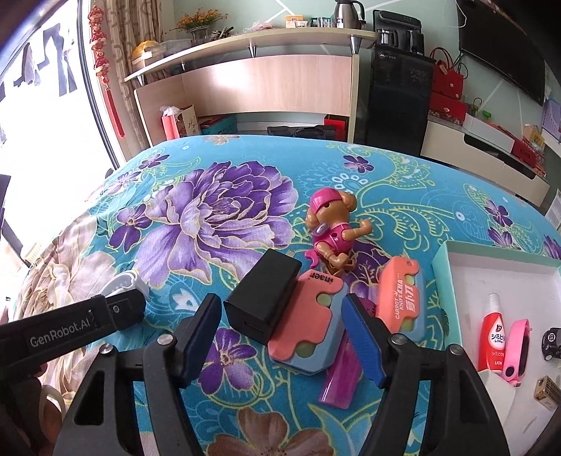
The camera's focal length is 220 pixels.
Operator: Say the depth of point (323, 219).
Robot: Approximately 179 millimeters.
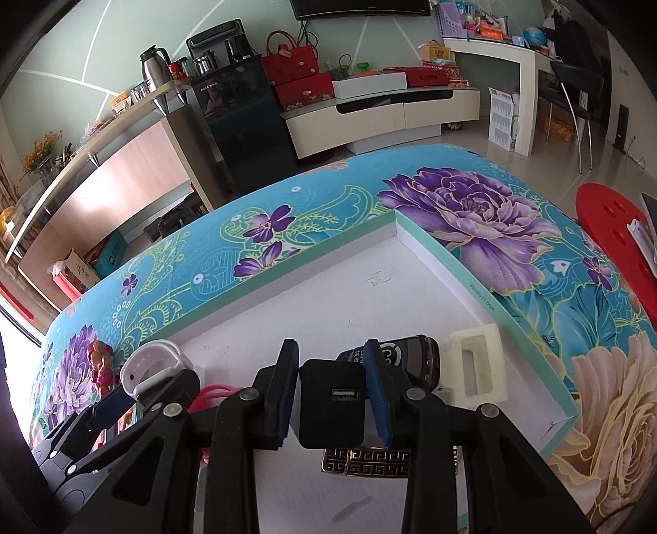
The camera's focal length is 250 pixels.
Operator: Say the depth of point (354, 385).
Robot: Approximately 100 millimeters.
